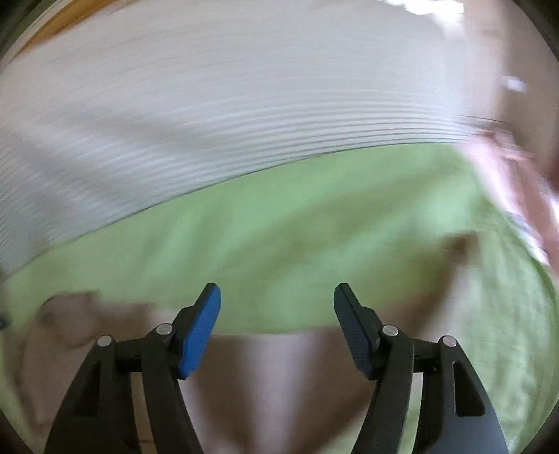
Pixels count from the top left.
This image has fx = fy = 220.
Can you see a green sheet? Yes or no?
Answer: Yes
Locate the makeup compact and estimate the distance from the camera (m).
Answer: I can't see the makeup compact here.
